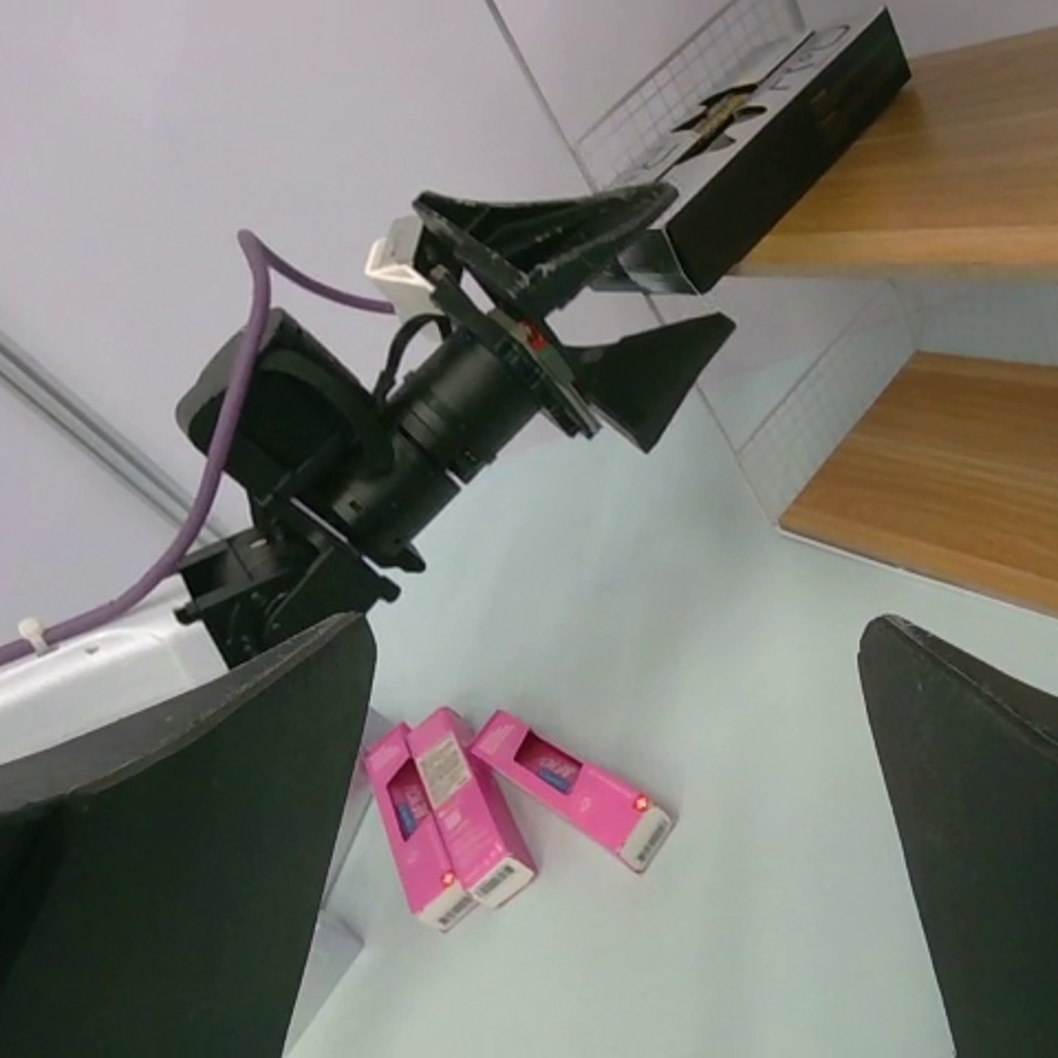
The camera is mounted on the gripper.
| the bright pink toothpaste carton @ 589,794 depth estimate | 52.6 centimetres |
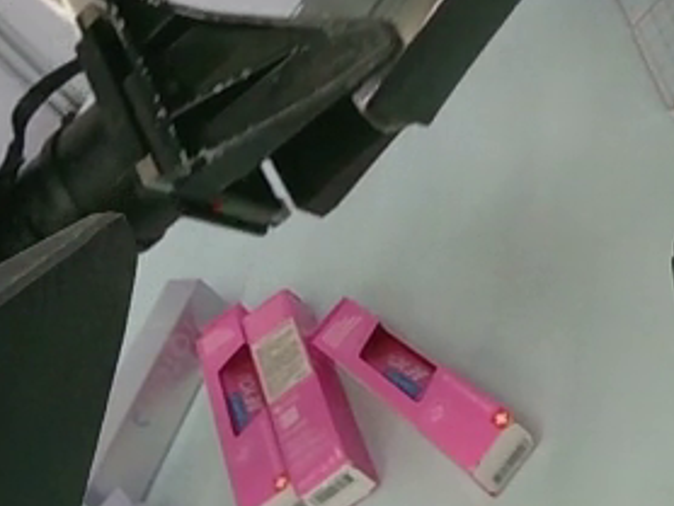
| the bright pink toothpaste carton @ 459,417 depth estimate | 50.3 centimetres |
